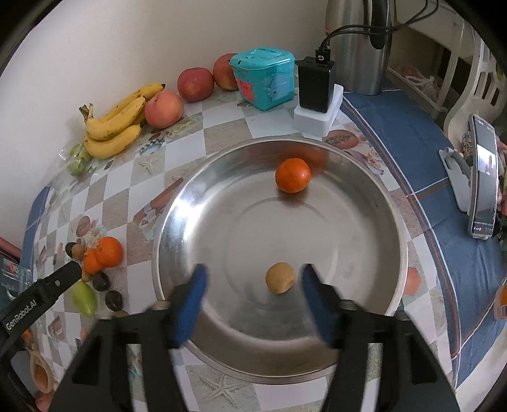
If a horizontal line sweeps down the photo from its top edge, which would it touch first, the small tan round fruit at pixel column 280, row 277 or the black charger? the black charger
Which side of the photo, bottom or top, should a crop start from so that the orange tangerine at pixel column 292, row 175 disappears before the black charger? bottom
